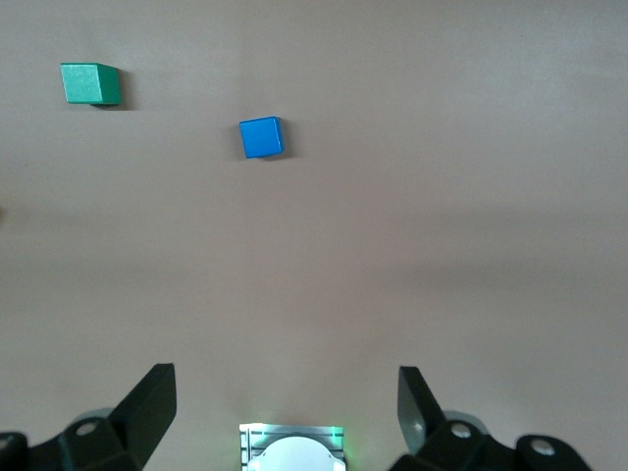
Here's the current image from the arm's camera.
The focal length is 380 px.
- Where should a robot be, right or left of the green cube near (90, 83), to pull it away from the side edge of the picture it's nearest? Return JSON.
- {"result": "right"}
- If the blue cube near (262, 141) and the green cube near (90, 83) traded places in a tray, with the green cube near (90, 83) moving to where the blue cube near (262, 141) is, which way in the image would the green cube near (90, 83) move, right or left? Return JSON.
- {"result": "right"}
